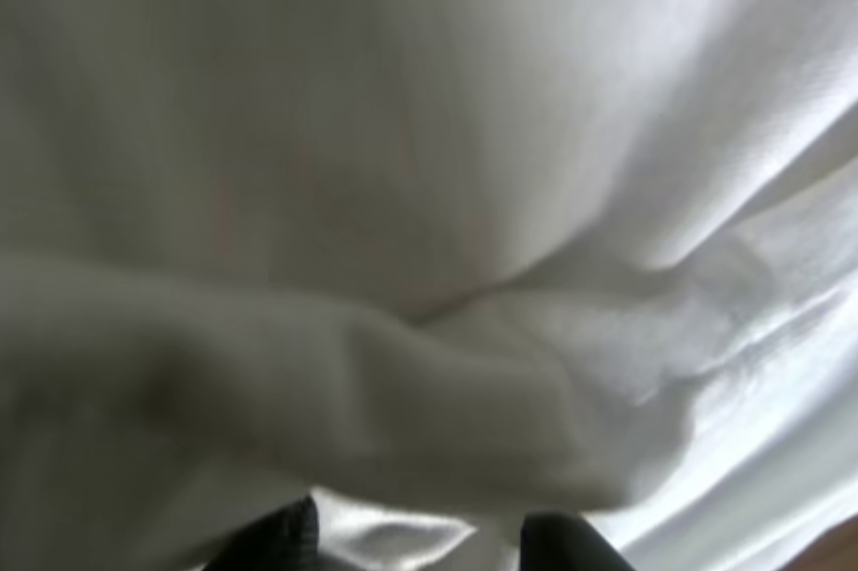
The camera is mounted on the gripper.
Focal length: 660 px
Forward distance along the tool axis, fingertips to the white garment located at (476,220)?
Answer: About 0.008 m.
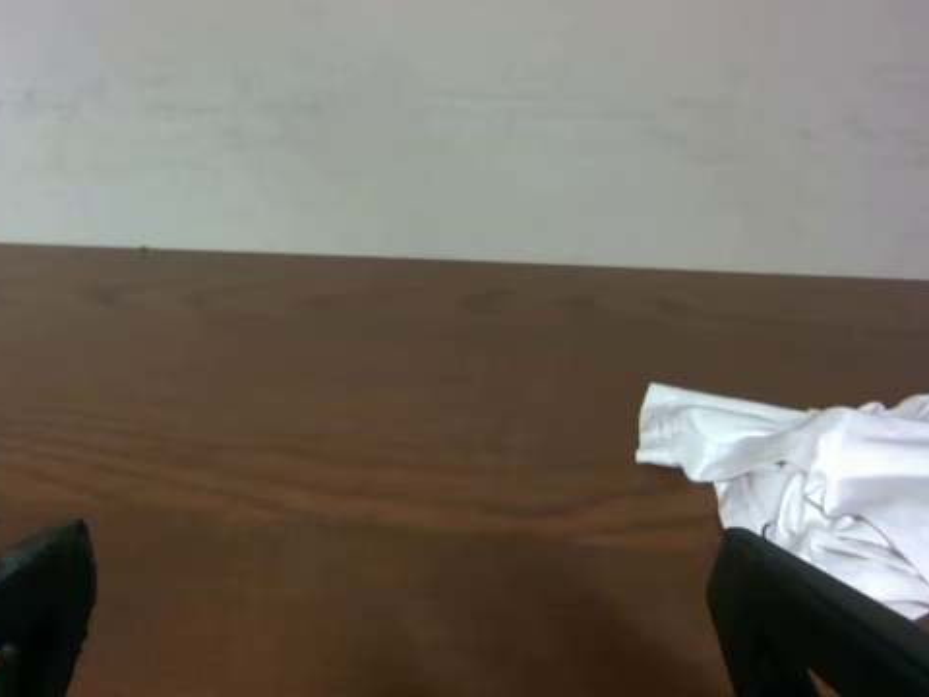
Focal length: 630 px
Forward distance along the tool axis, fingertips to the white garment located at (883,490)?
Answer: About 0.173 m.
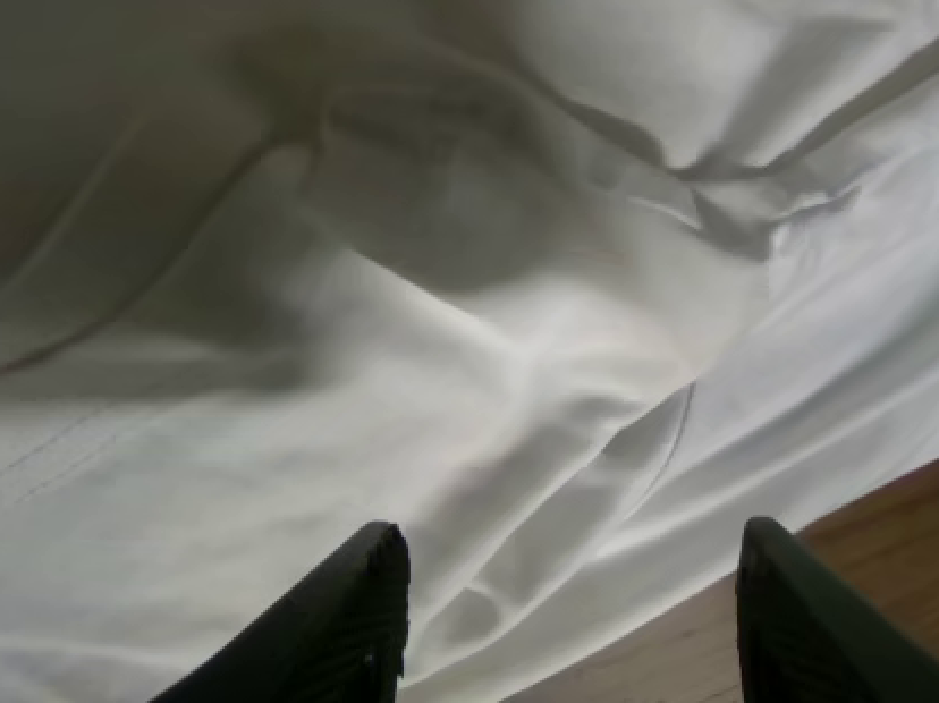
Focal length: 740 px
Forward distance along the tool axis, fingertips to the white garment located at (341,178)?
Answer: About 0.066 m.
